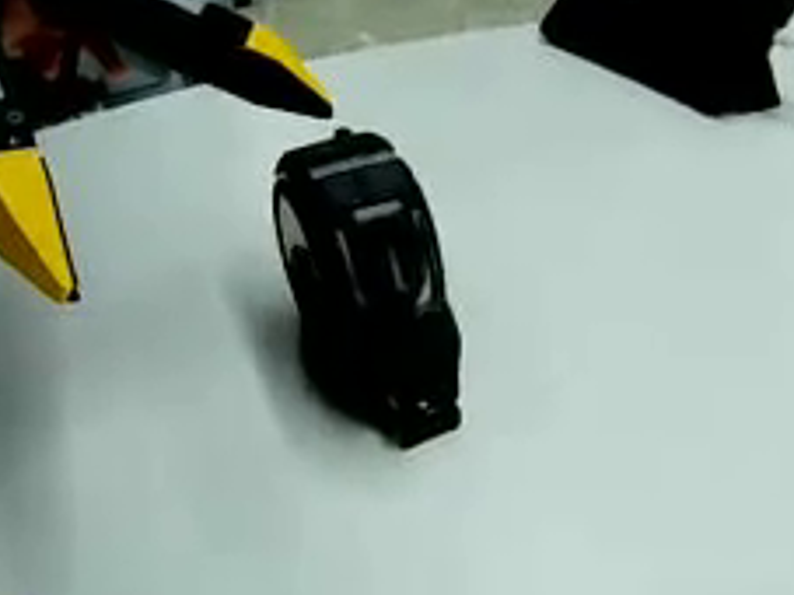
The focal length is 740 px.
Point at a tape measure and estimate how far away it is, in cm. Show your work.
Location: (379, 344)
Edge pixels: (332, 136), (404, 447)
Apparent span = √((404 - 332)² + (447 - 136)²) = 319 px
Physical span ≈ 11.1 cm
Distance = focal length · physical span / apparent span = 740 · 11.1 / 319 = 25.7 cm
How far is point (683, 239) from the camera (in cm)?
35.9
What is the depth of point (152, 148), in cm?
49.1
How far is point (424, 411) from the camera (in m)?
0.254
